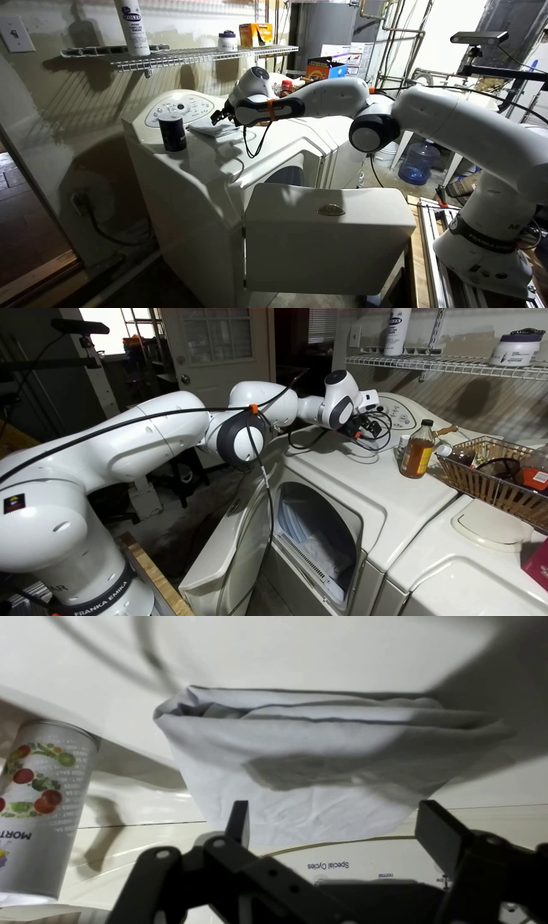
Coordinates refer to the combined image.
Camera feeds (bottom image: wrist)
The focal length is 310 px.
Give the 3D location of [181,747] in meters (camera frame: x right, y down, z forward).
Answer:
(-0.049, -0.013, 0.164)

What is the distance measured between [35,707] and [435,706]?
20.9 cm

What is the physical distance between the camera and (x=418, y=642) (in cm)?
13.7

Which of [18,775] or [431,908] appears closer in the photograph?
[431,908]

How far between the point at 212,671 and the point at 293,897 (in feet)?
0.357

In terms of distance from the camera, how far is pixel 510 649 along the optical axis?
5.57 inches

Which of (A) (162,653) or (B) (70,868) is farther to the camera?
(B) (70,868)

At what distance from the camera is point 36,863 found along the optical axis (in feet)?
0.475

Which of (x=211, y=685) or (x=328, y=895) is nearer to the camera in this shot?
(x=328, y=895)

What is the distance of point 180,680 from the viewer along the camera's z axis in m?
0.151

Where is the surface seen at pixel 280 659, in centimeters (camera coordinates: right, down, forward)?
(0.2, -5.1, 14.2)

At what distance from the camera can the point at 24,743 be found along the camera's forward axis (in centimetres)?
16.6

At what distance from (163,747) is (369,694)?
0.130 m

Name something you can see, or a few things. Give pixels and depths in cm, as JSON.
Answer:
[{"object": "cloth", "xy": [309, 739], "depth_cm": 15.4}]

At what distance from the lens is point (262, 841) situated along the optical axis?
293mm

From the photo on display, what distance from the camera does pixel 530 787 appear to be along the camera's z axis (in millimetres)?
281

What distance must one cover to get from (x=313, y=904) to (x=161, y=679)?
12.4cm

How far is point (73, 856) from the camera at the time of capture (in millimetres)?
316
